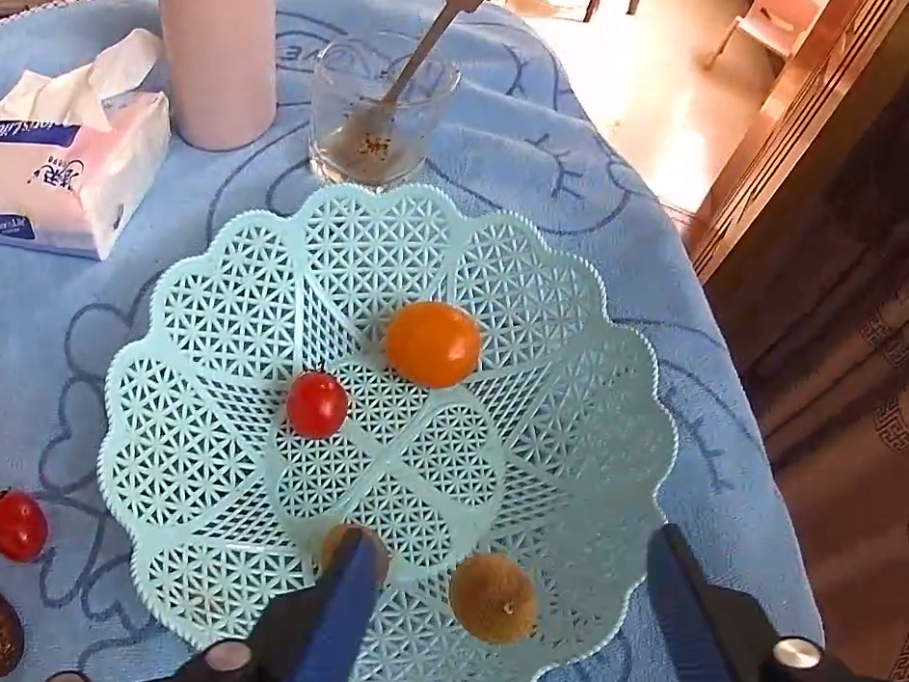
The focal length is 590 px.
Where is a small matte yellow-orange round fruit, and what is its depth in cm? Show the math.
Pixel: (494, 596)
Edge pixels: (449, 598), (536, 598)
Size in pixels = 536 - 449 = 87 px
Physical size ≈ 2.9 cm
Depth = focal length × physical size / size in pixels = 590 × 2.9 / 87 = 19.7 cm
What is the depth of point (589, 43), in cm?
204.0
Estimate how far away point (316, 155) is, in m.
0.301
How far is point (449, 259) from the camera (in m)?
0.269
